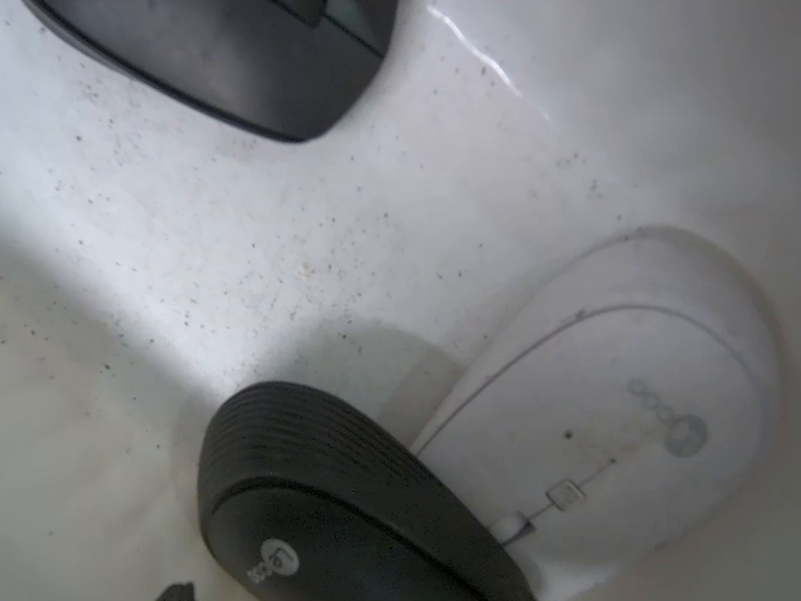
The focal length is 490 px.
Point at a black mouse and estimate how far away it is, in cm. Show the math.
Location: (240, 9)
Edges: (47, 26), (392, 26)
Size in pixels = 392 - 47 = 345 px
True size: about 7.7 cm
Distance = focal length * true size / size in pixels = 490 * 7.7 / 345 = 10.9 cm
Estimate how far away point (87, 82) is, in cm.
13.2
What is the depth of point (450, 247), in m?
0.131
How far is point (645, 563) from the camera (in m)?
0.124
